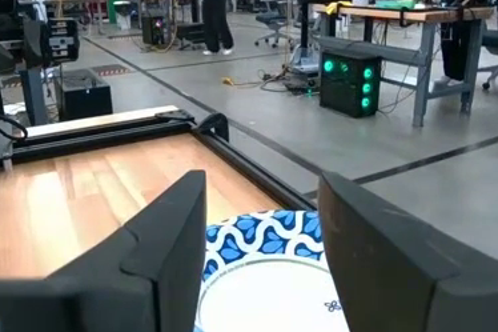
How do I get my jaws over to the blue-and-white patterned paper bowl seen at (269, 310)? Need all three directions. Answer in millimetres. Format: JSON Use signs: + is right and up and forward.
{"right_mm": 25, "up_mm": -208, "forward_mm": 175}
